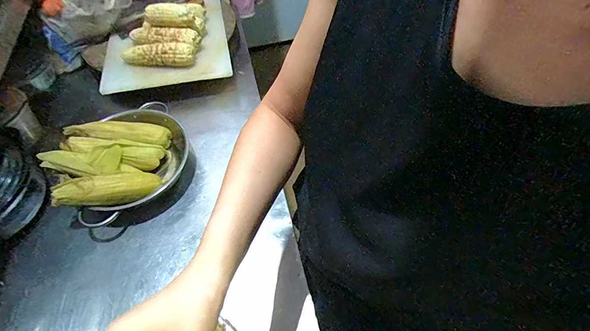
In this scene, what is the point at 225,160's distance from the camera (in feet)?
2.661

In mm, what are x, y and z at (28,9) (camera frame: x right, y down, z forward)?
(-734, -430, 888)

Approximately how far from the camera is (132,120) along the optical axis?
79.9 centimetres

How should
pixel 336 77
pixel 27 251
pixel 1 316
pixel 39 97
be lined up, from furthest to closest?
pixel 39 97, pixel 27 251, pixel 1 316, pixel 336 77

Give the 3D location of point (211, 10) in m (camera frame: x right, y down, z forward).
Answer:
(-0.268, -0.498, 1.035)

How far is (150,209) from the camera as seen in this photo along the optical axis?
2.350 ft

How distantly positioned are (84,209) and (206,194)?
0.241 metres

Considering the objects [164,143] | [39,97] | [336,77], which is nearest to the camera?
[336,77]

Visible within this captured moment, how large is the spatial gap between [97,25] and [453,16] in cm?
100.7

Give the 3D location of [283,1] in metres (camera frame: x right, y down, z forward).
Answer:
(-0.076, -1.045, 2.049)

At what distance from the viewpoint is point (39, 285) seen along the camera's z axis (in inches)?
23.86

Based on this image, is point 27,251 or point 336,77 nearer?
point 336,77

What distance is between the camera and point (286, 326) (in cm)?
56.8

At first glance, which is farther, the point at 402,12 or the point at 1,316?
the point at 1,316

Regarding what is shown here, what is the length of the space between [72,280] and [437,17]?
28.96 inches

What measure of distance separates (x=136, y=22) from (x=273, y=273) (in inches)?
36.51

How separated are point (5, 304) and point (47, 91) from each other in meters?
0.619

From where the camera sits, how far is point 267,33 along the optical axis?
6.862 feet

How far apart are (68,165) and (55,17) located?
0.528 meters

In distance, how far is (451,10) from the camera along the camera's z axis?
0.258 meters

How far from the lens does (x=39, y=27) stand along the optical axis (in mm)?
879

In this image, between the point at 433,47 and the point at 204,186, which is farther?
the point at 204,186

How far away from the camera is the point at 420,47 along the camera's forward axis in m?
0.277
